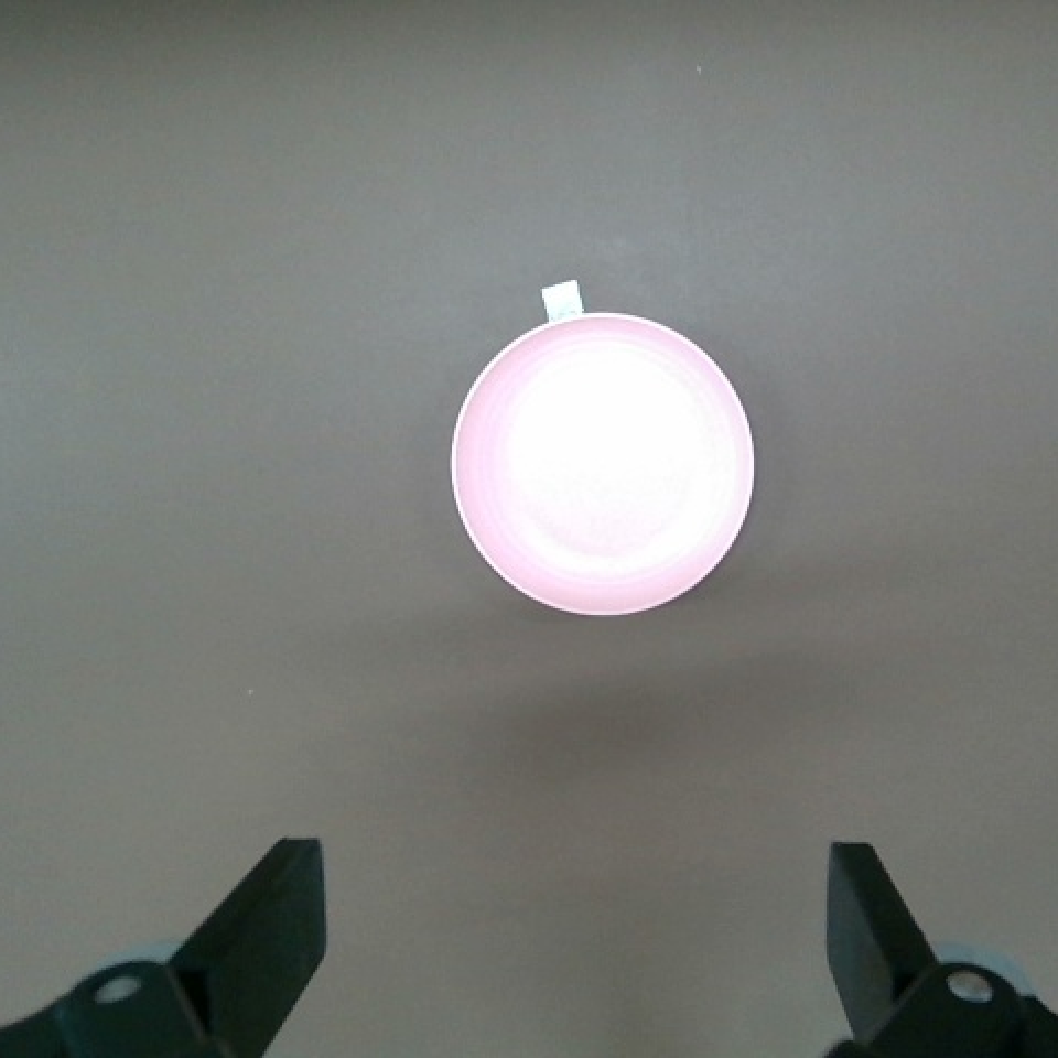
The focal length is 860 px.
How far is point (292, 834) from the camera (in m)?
0.622
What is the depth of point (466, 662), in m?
0.604
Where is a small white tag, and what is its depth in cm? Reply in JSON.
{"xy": [560, 298], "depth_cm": 56.8}
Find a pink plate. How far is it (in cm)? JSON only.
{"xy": [605, 446], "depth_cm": 57.9}
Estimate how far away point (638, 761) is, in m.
0.614
